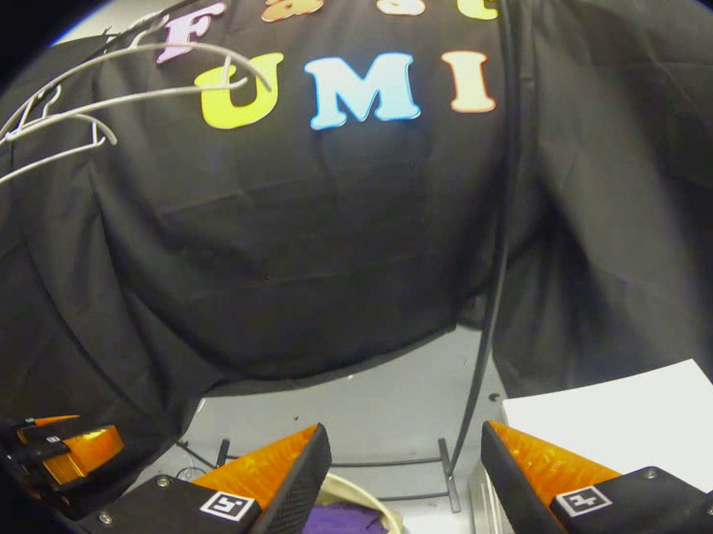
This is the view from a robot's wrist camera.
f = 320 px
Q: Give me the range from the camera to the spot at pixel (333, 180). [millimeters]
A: The depth is 998 millimeters.
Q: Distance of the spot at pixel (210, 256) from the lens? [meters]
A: The spot at pixel (210, 256) sits about 1.047 meters away.
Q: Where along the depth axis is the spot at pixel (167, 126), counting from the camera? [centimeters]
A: The camera is 83.4 centimeters from the spot at pixel (167, 126).
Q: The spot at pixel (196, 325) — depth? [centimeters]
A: The depth is 114.0 centimeters.
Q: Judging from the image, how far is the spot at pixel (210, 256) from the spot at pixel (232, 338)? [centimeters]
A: Best guess: 41.4 centimeters.
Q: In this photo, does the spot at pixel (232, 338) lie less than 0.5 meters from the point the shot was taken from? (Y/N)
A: N
